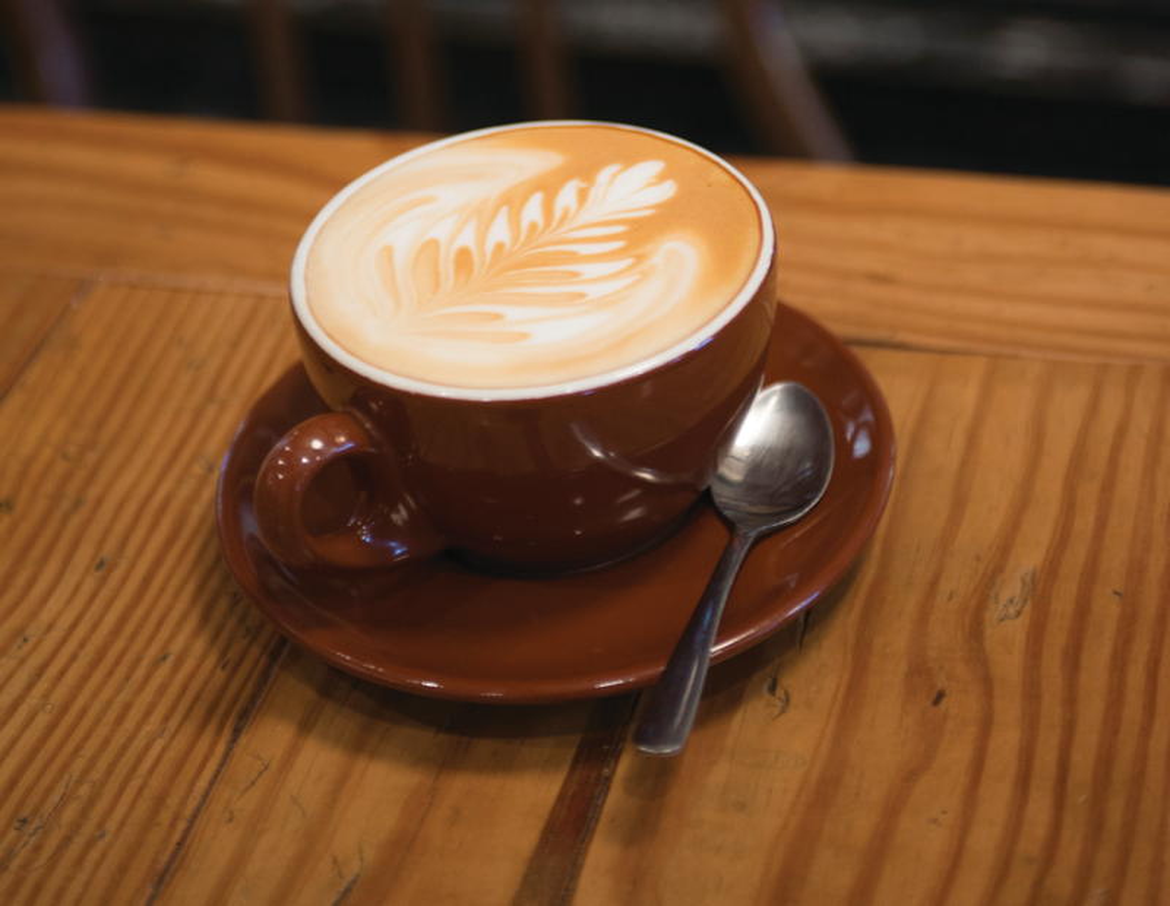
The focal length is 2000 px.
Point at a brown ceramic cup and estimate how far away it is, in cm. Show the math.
Position in the image: (514, 444)
Edges: (255, 501), (755, 392)
Span in pixels = √((755 − 255)² + (501 − 392)²) = 512 px
True span ≈ 10.9 cm
Depth = focal length × true span ÷ span in pixels = 2000 × 10.9 ÷ 512 = 42.6 cm
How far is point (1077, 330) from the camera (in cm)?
51.3
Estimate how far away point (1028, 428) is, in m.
0.484
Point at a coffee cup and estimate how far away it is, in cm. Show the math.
Position in the image: (522, 349)
Edges: (259, 525), (755, 192)
Span in pixels = √((755 − 259)² + (525 − 192)²) = 597 px
True span ≈ 12.9 cm
Depth = focal length × true span ÷ span in pixels = 2000 × 12.9 ÷ 597 = 43.2 cm
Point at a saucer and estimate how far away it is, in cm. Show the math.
Position in the image: (568, 610)
Edges: (269, 615), (884, 504)
Span in pixels = √((884 − 269)² + (615 − 504)²) = 625 px
True span ≈ 13.7 cm
Depth = focal length × true span ÷ span in pixels = 2000 × 13.7 ÷ 625 = 43.8 cm
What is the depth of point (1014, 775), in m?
0.406
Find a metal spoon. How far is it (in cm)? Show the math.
Position in the image: (753, 510)
Edges: (651, 753), (806, 390)
Span in pixels = √((806 − 651)² + (753 − 390)²) = 395 px
True span ≈ 9.0 cm
Depth = focal length × true span ÷ span in pixels = 2000 × 9.0 ÷ 395 = 45.6 cm
